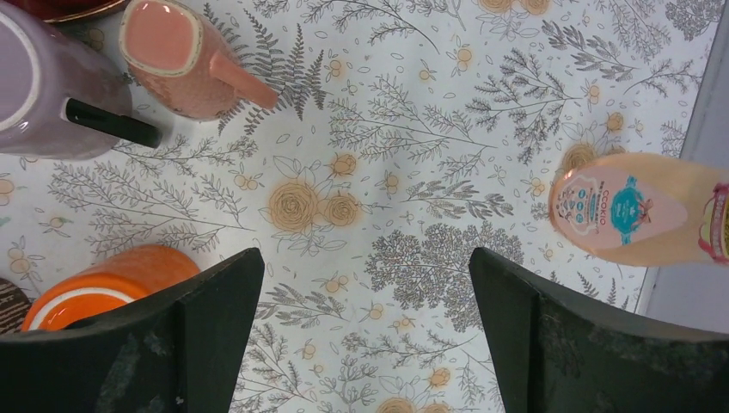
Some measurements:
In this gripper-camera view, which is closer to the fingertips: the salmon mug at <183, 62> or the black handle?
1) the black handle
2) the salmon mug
2) the salmon mug

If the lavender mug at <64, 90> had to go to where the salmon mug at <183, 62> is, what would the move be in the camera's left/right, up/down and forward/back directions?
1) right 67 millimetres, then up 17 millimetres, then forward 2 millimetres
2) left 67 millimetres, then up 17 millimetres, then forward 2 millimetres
1) right 67 millimetres, then up 17 millimetres, then forward 2 millimetres

